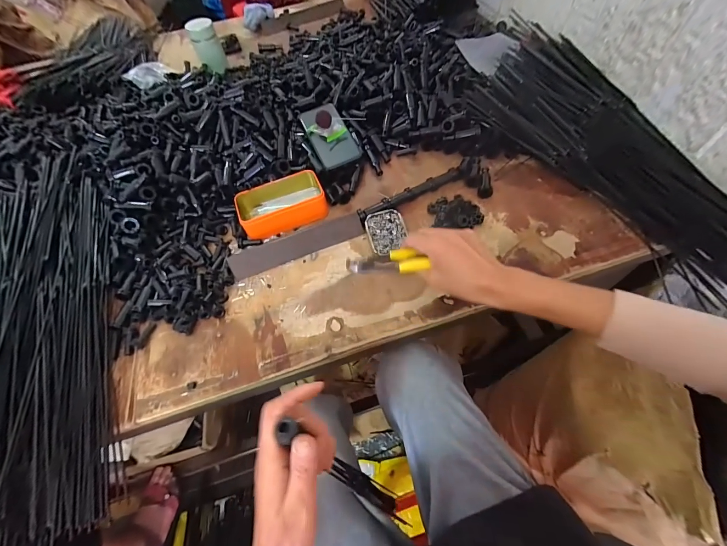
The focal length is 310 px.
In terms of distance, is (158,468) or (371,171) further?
(158,468)

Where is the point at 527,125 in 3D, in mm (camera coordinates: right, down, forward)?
(286, -258, 548)

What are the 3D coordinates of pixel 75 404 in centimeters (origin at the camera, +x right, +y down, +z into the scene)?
(-35.9, 16.3, 39.2)

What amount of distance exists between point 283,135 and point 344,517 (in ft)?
2.062

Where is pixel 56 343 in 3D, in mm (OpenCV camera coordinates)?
(-422, 96, 432)

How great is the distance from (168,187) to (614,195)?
732mm

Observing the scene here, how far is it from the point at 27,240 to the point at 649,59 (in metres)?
1.044

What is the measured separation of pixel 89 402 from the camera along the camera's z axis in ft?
1.289

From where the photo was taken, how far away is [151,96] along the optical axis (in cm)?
64.0

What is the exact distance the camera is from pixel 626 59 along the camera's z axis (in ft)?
1.783

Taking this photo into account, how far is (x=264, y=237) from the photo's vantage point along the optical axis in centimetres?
53.1

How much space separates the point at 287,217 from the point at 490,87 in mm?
464

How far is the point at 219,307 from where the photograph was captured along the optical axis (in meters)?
0.466

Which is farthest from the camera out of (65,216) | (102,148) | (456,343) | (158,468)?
(456,343)

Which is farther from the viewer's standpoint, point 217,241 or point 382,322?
point 217,241

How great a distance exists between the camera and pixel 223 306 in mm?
473

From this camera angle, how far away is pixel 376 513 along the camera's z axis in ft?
1.468

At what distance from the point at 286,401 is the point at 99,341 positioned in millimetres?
350

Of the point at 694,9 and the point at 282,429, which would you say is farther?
the point at 694,9

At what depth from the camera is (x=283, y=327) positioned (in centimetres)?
45.1

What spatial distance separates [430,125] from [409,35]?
26.4cm

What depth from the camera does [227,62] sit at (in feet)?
2.694

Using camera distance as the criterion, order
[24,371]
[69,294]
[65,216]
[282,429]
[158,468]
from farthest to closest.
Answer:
[158,468] > [65,216] > [69,294] > [24,371] > [282,429]
